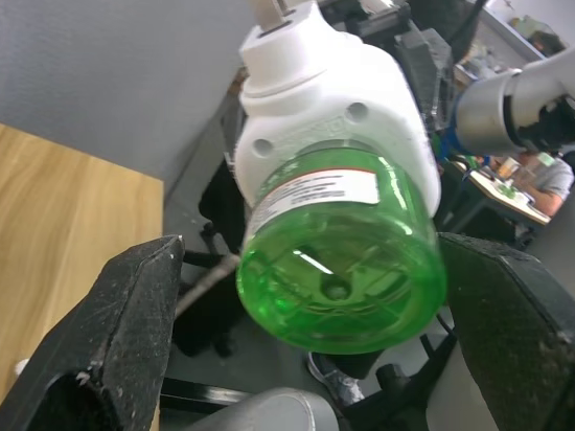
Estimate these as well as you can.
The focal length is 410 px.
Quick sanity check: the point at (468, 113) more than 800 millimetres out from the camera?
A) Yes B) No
B

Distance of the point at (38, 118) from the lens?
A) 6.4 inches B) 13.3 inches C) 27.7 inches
C

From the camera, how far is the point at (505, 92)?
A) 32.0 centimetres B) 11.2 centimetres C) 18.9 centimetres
A

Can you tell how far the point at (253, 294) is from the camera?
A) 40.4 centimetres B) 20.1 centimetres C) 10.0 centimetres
C

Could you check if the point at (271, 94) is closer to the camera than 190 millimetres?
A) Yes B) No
A

